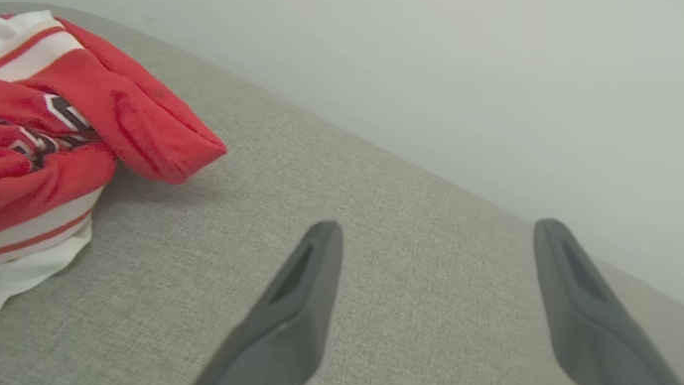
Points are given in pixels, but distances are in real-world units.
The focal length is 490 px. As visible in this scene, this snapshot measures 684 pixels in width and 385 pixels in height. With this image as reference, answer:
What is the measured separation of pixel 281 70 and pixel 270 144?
0.892ft

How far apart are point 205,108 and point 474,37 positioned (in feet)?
1.035

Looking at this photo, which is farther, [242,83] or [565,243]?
[242,83]

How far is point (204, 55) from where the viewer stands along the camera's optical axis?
0.675 m

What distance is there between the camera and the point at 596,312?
7.2 cm

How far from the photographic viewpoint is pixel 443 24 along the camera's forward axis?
0.561m

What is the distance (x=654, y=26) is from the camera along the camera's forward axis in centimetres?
48.6

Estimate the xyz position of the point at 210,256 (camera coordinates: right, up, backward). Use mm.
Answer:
(-71, -36, -291)

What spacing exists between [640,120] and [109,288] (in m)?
0.564

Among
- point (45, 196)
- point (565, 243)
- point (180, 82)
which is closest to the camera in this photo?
point (565, 243)

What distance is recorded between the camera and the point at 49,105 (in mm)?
256

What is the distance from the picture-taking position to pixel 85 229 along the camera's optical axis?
27.6 centimetres

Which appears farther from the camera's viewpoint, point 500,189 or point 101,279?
point 500,189

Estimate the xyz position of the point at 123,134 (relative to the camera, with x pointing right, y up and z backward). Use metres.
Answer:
(-0.107, 0.029, -0.272)

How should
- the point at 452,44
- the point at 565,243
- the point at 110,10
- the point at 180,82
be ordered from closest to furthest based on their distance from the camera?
the point at 565,243
the point at 180,82
the point at 452,44
the point at 110,10

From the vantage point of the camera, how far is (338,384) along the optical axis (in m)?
0.250

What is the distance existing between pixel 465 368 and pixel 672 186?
0.466 metres

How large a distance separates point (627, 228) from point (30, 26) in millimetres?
648

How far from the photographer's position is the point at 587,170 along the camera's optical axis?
0.584m

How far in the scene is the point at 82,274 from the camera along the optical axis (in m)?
0.260

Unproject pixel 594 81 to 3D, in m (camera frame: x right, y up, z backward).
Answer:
(0.298, 0.135, -0.533)

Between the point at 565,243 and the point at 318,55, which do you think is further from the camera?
the point at 318,55

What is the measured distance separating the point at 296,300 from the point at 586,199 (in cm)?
61.5
